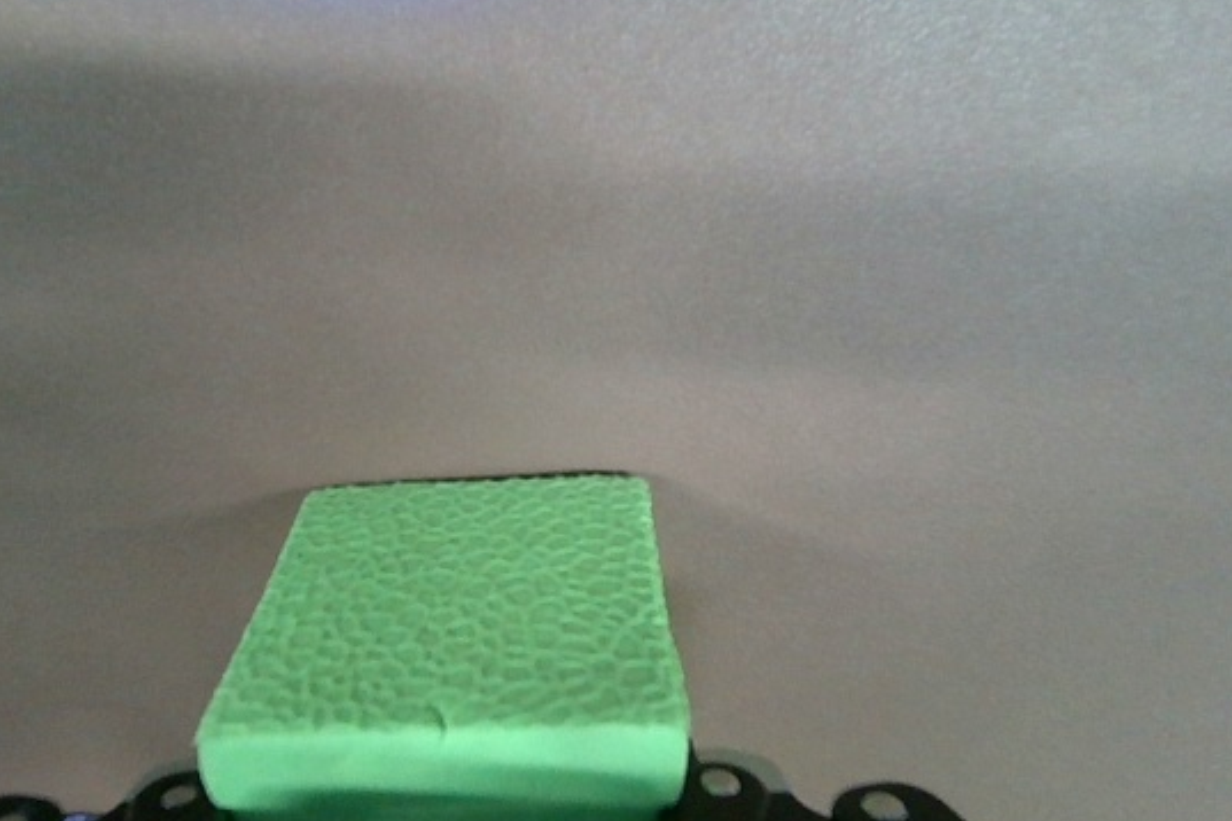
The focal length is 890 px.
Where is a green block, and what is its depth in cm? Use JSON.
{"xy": [459, 638], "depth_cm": 11.5}
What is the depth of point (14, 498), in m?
0.159
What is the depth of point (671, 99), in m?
0.138
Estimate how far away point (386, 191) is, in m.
0.142
